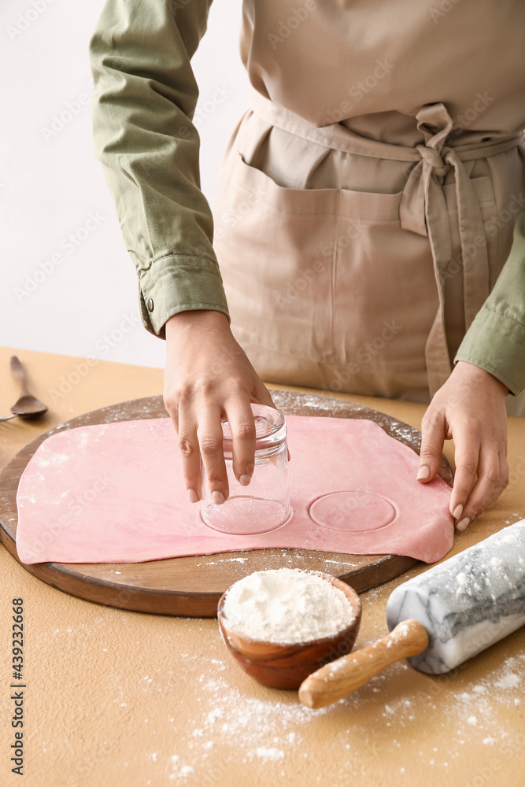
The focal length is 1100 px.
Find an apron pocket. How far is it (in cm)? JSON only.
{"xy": [298, 262], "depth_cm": 121.8}
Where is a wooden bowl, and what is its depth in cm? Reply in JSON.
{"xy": [293, 655], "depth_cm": 76.8}
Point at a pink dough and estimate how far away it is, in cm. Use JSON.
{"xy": [161, 519], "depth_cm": 97.7}
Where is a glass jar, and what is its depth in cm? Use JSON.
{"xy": [262, 484], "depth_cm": 99.3}
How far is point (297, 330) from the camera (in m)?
1.255
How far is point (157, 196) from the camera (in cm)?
102.5
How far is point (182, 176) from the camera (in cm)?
105.3
